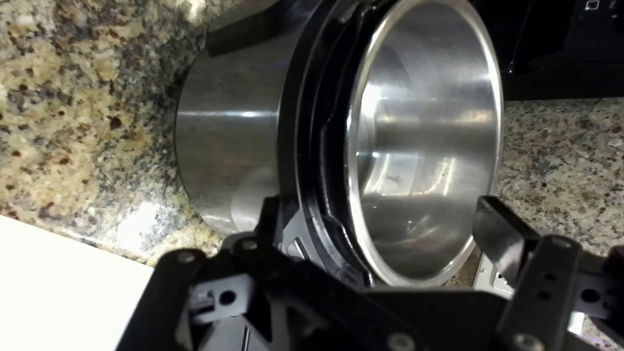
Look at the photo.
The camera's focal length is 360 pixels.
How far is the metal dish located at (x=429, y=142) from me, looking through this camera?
The camera is 0.337 m from the metal dish located at (x=429, y=142).
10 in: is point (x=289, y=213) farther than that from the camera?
no
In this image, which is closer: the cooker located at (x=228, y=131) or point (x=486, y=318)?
Point (x=486, y=318) is closer.
